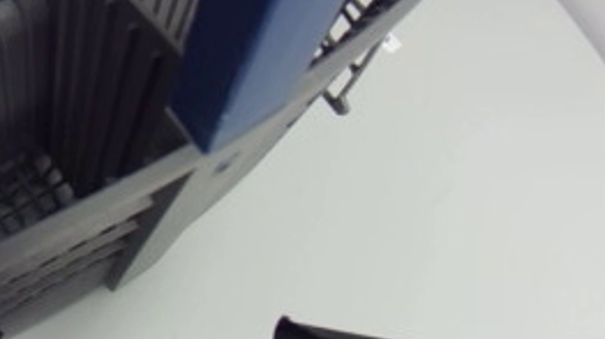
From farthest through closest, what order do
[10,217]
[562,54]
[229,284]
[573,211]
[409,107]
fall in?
[562,54] > [573,211] > [409,107] > [229,284] > [10,217]

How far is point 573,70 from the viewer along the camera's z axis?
0.401 metres

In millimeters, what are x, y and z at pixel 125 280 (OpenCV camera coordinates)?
(-58, 37, 165)

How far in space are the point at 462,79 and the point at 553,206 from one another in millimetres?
97

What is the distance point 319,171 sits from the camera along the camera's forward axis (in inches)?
9.28

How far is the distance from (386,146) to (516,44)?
0.594 feet

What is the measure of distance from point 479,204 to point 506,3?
202 mm

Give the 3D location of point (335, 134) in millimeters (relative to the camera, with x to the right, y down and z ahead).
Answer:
(16, -16, 249)

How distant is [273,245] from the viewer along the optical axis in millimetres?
211

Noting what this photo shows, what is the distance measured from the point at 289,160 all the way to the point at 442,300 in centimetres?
9.8

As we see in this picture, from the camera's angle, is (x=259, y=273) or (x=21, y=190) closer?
(x=21, y=190)

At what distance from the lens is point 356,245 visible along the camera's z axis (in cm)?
22.9

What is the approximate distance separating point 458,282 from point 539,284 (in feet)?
0.223

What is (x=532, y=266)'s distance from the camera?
0.917 feet

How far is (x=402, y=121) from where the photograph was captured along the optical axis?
0.898 ft

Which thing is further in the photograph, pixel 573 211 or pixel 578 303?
pixel 573 211

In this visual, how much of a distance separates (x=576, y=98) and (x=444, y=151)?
0.613 feet

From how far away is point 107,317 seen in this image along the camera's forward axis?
0.170 metres

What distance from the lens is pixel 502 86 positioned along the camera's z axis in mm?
333

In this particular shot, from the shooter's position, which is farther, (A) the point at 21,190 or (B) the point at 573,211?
(B) the point at 573,211

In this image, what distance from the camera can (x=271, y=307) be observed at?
200 mm

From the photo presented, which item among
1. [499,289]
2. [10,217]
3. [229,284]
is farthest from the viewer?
[499,289]

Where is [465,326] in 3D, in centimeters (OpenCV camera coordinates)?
(8.3, 7.3, 24.0)
